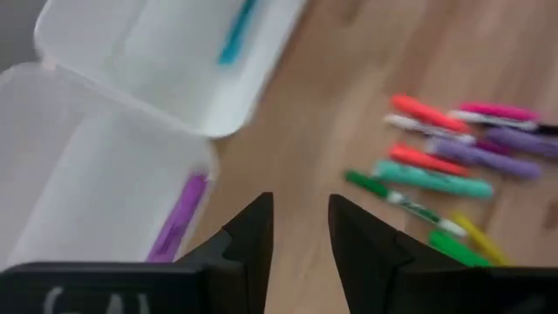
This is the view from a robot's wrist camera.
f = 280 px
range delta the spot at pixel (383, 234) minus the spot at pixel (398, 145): -204 millimeters.
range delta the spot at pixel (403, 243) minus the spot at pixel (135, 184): -174 millimeters.
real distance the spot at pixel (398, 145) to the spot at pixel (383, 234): 225 millimeters.
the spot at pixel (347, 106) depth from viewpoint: 273 millimeters.
